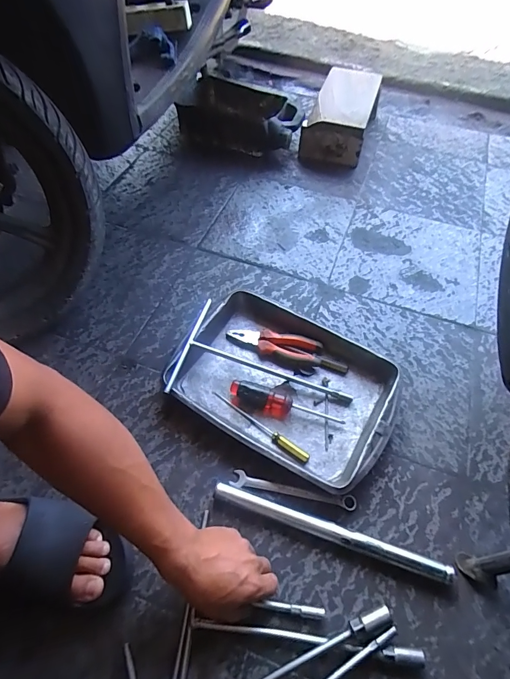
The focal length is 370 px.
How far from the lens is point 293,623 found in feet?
1.531

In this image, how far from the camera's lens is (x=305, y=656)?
43.8 cm

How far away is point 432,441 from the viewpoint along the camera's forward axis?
59.3 cm

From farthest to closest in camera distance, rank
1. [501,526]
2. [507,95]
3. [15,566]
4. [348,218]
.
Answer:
1. [507,95]
2. [348,218]
3. [501,526]
4. [15,566]

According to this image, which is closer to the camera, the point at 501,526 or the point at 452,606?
the point at 452,606

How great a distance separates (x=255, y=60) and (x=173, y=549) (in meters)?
1.755

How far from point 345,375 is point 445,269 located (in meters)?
0.358

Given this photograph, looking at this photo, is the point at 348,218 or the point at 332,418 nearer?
the point at 332,418

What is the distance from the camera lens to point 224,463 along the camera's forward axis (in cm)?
57.6

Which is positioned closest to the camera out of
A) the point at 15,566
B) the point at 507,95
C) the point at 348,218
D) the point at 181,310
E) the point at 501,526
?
the point at 15,566

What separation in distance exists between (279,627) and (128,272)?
2.190 ft

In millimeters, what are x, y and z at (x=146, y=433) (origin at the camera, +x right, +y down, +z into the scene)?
(-173, 151, 603)

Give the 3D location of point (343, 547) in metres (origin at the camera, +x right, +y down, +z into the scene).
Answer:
(0.122, 0.286, 0.511)

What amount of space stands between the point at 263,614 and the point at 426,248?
75.3 centimetres

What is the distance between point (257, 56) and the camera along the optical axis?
1.547 metres

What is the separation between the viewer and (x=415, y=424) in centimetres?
60.8

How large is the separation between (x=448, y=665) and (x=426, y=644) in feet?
0.097

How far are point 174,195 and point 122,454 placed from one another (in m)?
0.736

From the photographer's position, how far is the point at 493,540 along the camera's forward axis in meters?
0.513

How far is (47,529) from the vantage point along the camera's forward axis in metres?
0.482

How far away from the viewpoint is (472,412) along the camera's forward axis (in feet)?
2.022

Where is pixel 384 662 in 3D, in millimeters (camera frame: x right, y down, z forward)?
(153, 383, 440)
